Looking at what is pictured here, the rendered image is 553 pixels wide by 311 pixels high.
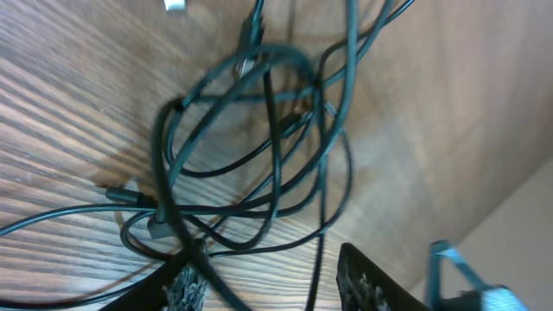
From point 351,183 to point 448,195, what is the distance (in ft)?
0.903

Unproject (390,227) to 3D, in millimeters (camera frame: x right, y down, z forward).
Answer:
(157, 99, 388)

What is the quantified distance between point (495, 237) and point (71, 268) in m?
0.909

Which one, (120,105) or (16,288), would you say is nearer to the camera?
(120,105)

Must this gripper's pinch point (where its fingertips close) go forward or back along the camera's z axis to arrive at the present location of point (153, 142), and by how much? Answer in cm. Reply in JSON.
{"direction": "forward", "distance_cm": 4.4}

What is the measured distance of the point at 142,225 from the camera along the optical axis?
6.48 inches

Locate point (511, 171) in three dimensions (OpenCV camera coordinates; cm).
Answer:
(48.9, 3.2, 57.8)

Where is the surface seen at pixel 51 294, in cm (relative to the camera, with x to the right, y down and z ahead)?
(-12.9, 7.9, 15.9)

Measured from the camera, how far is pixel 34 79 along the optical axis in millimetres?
102

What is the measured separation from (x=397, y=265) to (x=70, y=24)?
58.9cm

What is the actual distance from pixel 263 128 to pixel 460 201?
48.5 cm

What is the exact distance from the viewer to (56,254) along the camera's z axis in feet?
0.481

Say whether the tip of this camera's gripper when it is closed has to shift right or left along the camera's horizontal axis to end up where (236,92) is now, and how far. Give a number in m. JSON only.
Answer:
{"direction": "left", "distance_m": 0.020}

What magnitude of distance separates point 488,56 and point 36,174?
1.161 feet

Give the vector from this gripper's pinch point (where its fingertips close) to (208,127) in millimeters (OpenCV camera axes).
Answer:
(-35, -49, 51)

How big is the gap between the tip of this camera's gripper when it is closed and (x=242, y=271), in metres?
0.175

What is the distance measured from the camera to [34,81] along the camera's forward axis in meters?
0.102

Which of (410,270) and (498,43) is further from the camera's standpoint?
(410,270)

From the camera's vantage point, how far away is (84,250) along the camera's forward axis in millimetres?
154

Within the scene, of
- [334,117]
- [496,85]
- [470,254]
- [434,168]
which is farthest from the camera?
[470,254]

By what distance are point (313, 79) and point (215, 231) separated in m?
0.125

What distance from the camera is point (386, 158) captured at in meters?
0.272

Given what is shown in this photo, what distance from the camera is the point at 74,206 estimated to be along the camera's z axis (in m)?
0.137

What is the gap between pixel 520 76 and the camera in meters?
0.329

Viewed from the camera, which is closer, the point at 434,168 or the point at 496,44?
the point at 496,44

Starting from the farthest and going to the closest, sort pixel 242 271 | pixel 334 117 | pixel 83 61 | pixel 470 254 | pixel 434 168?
1. pixel 470 254
2. pixel 434 168
3. pixel 242 271
4. pixel 334 117
5. pixel 83 61

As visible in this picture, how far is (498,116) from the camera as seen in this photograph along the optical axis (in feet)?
1.198
